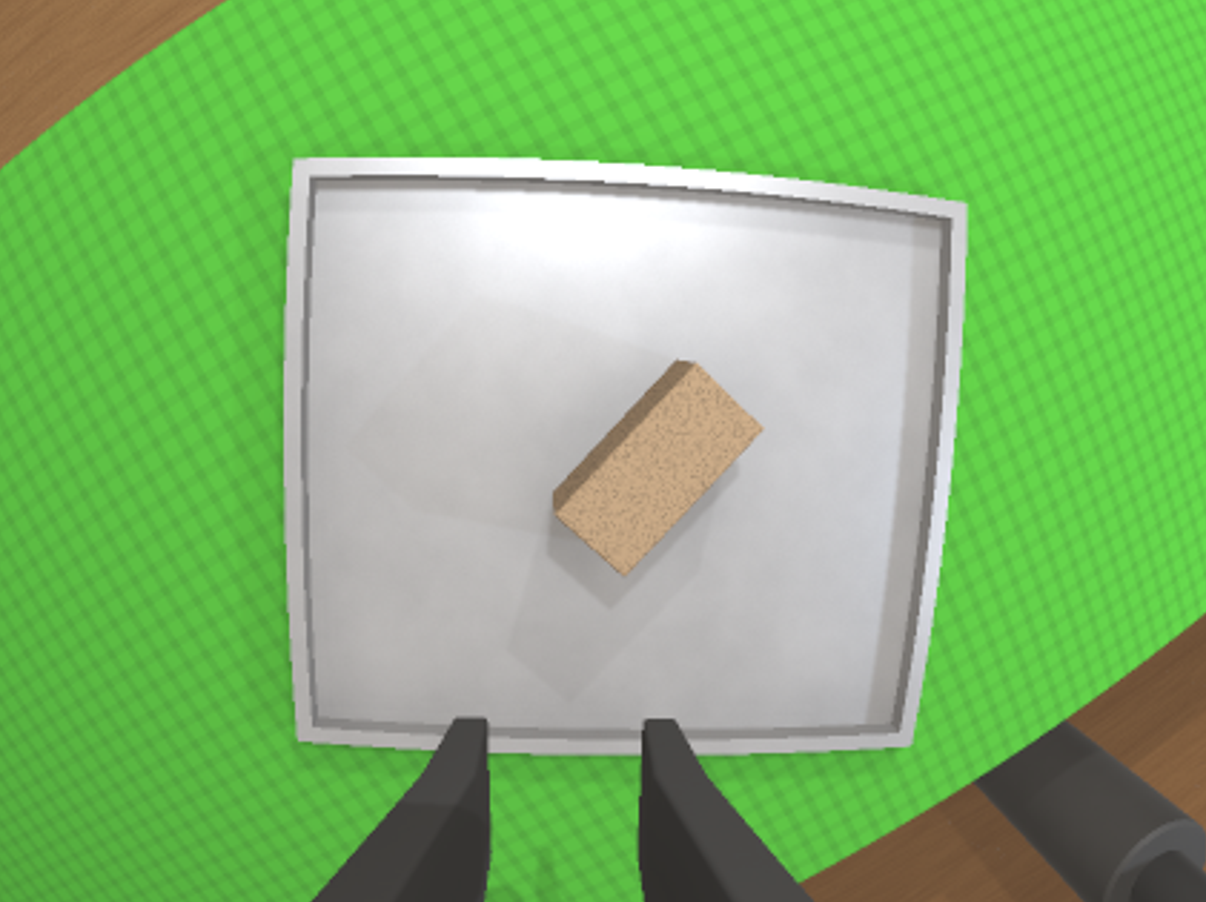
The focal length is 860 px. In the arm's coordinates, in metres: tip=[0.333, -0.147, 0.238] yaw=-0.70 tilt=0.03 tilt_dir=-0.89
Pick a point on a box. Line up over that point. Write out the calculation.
Box: at (654, 465)
Going straight down, the gripper lands at: (547, 480)
Offset right in the image ≈ 0.040 m
Offset up in the image ≈ 0.014 m
Image right, in the arm's axes = (cos(yaw), sin(yaw)) = (cos(-0.70), sin(-0.70)) = (0.765, -0.644)
Image up, in the arm's axes = (-sin(yaw), cos(yaw)) = (0.644, 0.765)
Move = offset right × image right + offset up × image up = 0.040 × (0.765, -0.644) + 0.014 × (0.644, 0.765) = (0.040, -0.015) m
Target = tip + move = (0.333, -0.147) + (0.040, -0.015) = (0.373, -0.162) m
Length of the move = √(0.040² + (-0.015)²) = 0.043 m
Lined up before the move (within 0.02 m)? 0.043 ≥ 0.02, so no
